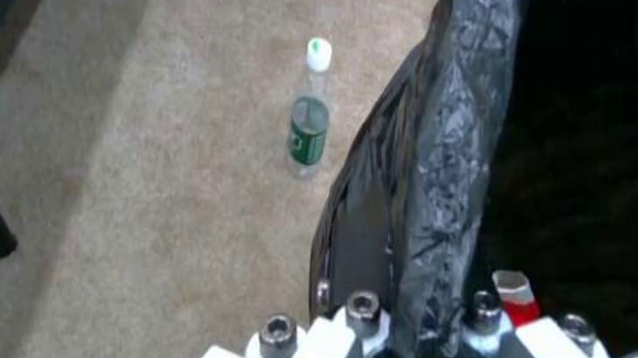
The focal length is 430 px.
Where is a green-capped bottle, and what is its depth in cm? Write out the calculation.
Position in the image: (311, 107)
Edges: (293, 104), (330, 110)
Span in pixels = sqrt((330 - 293)^2 + (110 - 104)^2) = 37 px
Actual span: about 5.3 cm
Depth = focal length * actual span / span in pixels = 430 * 5.3 / 37 = 61.6 cm
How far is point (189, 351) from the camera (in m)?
0.522
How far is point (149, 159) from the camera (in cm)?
62.2
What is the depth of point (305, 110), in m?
0.609
